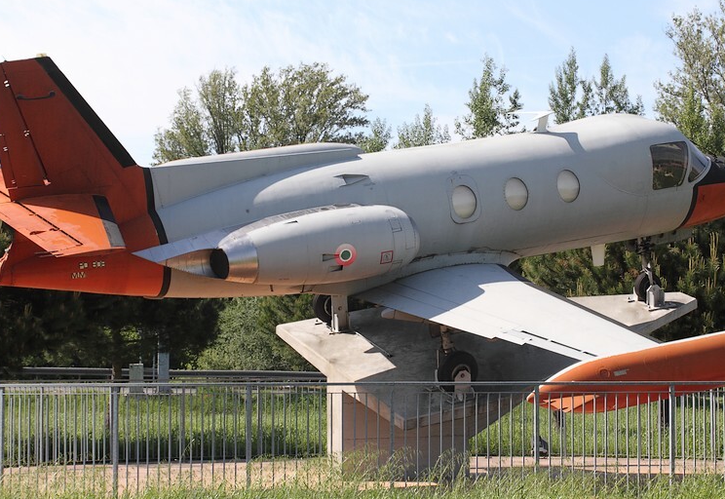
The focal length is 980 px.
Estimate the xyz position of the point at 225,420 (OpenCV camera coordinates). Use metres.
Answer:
(-1.73, 2.17, 12.49)

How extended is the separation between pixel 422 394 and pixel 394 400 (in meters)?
0.57

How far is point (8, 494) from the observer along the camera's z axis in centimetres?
1131

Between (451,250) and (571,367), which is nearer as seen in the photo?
(571,367)

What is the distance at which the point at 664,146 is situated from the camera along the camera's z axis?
1731 centimetres

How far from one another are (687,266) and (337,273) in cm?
1569

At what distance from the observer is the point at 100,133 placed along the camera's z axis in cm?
1442

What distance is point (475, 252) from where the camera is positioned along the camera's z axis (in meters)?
16.1

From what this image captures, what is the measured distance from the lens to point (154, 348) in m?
27.5

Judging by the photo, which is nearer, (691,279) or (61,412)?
(61,412)

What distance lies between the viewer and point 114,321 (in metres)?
24.5

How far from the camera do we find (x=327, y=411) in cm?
1459

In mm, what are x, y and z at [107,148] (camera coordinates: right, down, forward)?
(-3726, -1475, 14467)

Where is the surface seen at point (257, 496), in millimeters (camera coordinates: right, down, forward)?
(-1146, 2704, 10772)

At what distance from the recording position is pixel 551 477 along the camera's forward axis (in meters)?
12.1

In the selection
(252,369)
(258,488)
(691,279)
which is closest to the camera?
(258,488)

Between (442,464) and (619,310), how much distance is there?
16.9 feet

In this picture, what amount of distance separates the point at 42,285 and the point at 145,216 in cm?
176

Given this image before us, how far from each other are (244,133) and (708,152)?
32.4m

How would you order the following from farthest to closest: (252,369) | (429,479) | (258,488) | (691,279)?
(252,369)
(691,279)
(429,479)
(258,488)

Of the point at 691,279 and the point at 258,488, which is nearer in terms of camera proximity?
the point at 258,488

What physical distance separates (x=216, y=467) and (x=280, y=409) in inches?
61.4

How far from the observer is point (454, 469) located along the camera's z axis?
13.9m
